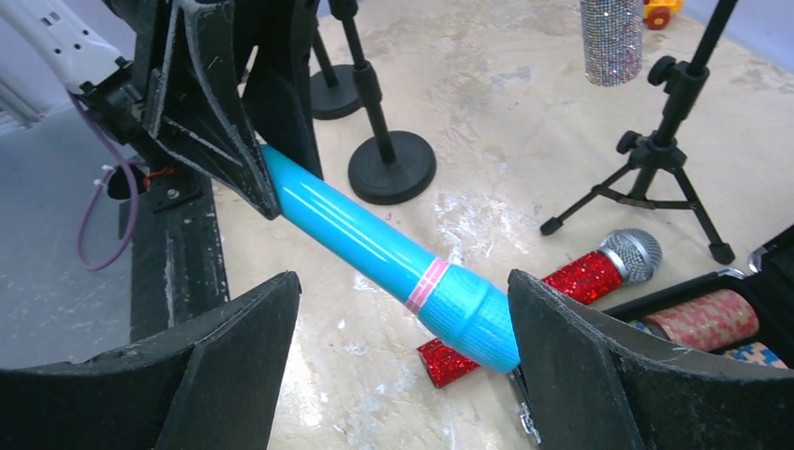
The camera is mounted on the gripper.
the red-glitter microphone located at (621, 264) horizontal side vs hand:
Right.
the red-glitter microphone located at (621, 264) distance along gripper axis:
13.2 cm.
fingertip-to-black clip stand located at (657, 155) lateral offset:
21.5 cm to the right.
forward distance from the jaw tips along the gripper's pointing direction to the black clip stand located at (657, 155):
19.5 cm.
